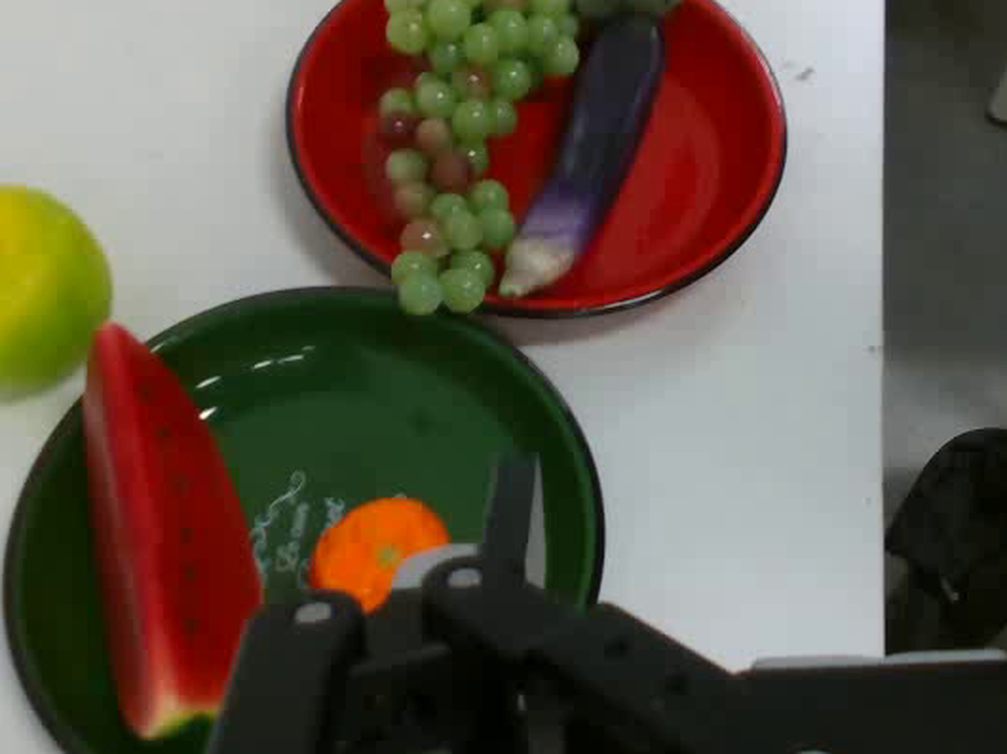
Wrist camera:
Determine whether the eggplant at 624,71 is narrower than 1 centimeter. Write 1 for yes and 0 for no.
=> 0
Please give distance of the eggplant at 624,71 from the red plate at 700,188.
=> approx 7.0 centimeters
